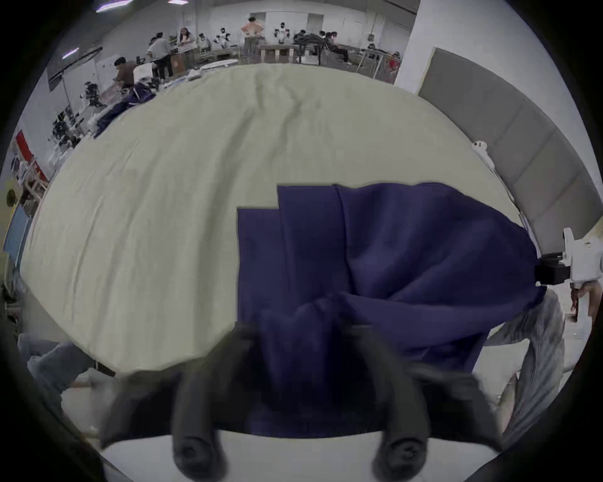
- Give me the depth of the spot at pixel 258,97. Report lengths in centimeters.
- Looks like 29.6cm.
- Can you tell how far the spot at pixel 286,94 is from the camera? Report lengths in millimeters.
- Estimated at 314mm.
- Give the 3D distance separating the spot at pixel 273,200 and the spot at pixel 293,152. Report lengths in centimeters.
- About 8.1cm apart.
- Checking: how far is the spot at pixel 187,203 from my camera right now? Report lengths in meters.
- Somewhere near 0.167m.
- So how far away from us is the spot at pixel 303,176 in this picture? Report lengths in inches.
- It's roughly 7.6in from the lens.
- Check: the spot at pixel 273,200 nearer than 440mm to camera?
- Yes
